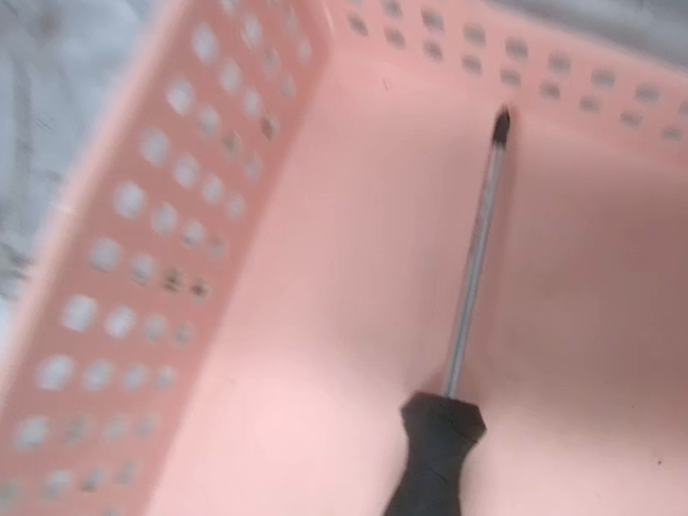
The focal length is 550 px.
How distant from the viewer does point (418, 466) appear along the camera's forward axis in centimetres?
17.4

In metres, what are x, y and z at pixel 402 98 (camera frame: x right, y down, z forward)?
(0.024, -0.058, 0.219)

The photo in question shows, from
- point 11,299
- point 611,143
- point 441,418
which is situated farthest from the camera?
point 11,299

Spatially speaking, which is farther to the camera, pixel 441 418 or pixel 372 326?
pixel 372 326

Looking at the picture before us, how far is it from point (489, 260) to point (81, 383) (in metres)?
0.134

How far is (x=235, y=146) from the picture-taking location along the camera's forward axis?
0.629 ft

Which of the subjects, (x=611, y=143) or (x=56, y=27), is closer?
(x=611, y=143)

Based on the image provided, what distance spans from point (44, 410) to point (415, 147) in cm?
14.2

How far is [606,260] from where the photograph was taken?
7.61 inches

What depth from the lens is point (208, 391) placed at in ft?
0.697

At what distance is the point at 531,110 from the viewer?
0.203 metres

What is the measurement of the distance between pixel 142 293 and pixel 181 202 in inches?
1.08

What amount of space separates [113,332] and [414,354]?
3.81 inches

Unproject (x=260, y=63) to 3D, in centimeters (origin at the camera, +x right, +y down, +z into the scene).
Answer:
(-2.5, -5.8, 18.7)

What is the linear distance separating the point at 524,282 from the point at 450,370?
41mm

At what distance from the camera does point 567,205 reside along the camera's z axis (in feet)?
0.655

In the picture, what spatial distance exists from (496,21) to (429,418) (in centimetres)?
11.9

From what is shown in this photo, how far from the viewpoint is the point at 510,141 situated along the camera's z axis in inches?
8.20

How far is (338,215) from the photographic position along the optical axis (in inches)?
8.47

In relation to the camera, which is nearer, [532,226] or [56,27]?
[532,226]

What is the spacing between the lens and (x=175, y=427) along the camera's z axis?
0.688 ft

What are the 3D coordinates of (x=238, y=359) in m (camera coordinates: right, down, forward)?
(-0.038, 0.036, 0.212)

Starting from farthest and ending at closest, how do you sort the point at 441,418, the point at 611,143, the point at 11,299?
1. the point at 11,299
2. the point at 611,143
3. the point at 441,418
